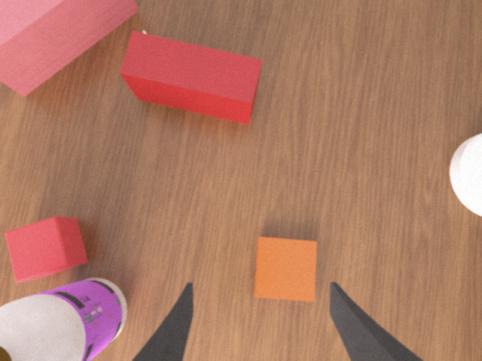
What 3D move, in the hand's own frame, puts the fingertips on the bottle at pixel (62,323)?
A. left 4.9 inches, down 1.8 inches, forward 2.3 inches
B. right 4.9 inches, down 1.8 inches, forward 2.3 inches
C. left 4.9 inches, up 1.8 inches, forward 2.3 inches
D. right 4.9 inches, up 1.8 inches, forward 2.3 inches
A.
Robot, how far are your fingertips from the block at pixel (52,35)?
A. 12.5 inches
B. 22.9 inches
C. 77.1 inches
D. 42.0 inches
A.
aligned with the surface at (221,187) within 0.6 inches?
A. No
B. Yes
A.
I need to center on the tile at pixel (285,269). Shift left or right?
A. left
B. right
B.
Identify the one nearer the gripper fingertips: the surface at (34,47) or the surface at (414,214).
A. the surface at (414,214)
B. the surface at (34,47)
A.
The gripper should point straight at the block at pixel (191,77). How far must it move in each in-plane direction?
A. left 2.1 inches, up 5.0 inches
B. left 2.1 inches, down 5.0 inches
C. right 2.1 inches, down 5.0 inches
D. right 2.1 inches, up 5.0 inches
A.
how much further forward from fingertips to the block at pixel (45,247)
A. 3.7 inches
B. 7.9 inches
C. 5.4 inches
C.
